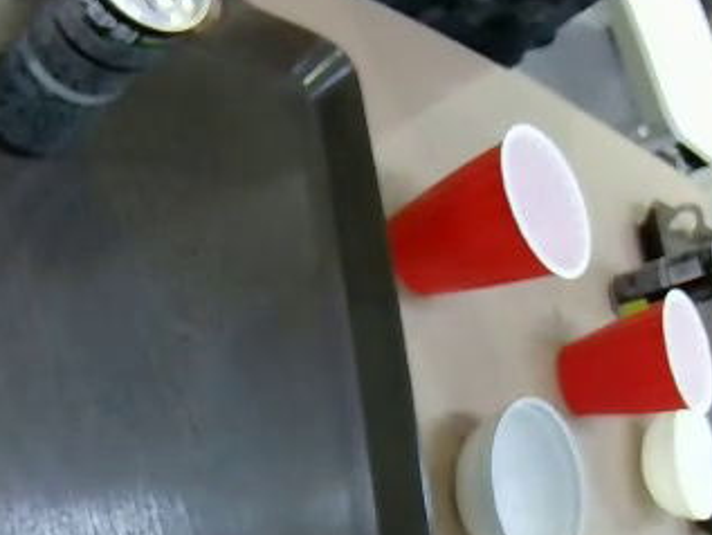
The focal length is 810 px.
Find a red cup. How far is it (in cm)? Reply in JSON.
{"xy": [506, 219], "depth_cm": 43.8}
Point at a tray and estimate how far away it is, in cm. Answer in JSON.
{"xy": [167, 475], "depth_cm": 38.4}
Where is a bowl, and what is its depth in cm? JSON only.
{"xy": [519, 466], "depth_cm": 52.5}
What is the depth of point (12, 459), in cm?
33.4
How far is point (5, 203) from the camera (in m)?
0.352
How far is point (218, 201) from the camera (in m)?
0.438
